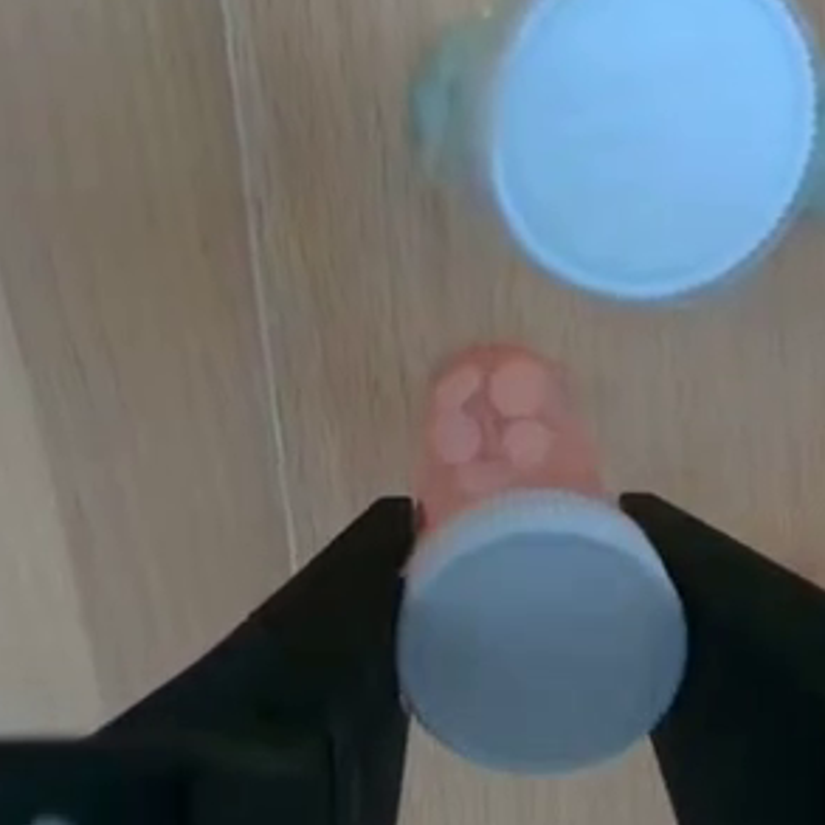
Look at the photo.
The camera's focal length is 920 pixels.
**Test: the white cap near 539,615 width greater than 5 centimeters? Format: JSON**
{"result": false}

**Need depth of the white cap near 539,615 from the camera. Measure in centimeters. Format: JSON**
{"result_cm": 7.5}

